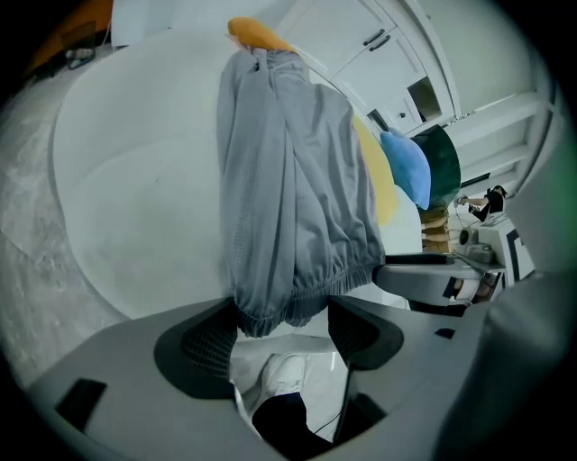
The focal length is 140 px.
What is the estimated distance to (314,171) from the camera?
11.0cm

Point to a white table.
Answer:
(135, 198)

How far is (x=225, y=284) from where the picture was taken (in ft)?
0.274

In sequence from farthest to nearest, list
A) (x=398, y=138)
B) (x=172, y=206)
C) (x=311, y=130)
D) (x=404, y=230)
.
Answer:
1. (x=398, y=138)
2. (x=404, y=230)
3. (x=311, y=130)
4. (x=172, y=206)

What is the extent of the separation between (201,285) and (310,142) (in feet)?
0.479

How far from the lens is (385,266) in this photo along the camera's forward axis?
115 mm

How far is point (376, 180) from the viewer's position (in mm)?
208

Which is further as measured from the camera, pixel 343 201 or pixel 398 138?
pixel 398 138

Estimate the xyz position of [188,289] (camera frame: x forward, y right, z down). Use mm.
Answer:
(69, -59, 35)

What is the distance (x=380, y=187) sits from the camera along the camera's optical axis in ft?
0.700

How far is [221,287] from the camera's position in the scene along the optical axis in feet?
0.266

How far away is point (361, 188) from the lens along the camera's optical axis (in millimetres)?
130

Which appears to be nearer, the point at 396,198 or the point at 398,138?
the point at 396,198

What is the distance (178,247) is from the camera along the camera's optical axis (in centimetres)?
6.8

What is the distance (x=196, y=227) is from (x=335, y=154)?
0.455 feet

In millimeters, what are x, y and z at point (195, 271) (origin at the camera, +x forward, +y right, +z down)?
(72, -56, 24)

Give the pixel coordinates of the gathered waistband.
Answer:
[297, 302]

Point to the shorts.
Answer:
(289, 179)

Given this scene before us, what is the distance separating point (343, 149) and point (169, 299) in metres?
0.199

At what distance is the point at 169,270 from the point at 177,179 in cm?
5.6
